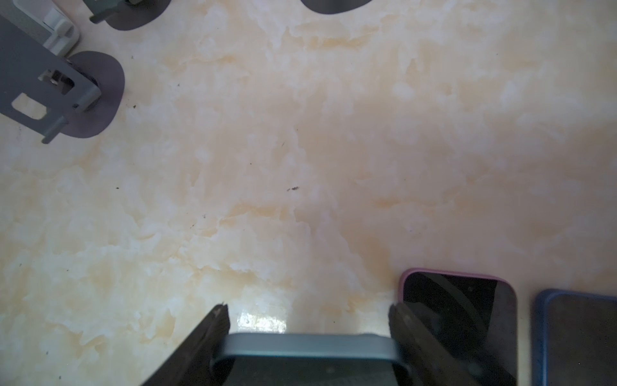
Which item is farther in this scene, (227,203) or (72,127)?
(72,127)

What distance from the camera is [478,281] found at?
144mm

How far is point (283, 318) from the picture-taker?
6.48 inches

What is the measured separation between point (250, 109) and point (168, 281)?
15.2cm

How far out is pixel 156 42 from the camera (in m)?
0.209

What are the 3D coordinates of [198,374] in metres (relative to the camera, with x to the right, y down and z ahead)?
(-0.036, 0.057, 0.072)

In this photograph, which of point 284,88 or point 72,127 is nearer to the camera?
point 284,88

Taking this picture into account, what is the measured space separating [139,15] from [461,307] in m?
0.366

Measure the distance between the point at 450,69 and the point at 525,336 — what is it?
0.615ft

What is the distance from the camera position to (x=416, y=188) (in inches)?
6.45

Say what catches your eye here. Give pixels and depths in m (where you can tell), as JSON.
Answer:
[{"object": "blue-cased phone", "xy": [581, 337]}, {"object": "pink-cased phone", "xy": [460, 321], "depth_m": 0.143}]

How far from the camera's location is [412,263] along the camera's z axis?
6.24 inches

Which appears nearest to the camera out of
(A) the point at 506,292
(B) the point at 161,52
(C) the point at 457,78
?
(A) the point at 506,292

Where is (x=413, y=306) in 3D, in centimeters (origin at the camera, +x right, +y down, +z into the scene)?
(7.3, 7.1, 14.7)

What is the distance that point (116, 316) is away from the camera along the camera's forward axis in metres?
0.182

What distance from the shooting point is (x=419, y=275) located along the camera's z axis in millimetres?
148

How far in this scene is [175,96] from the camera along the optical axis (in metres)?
0.200

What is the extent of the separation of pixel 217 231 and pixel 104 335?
126mm
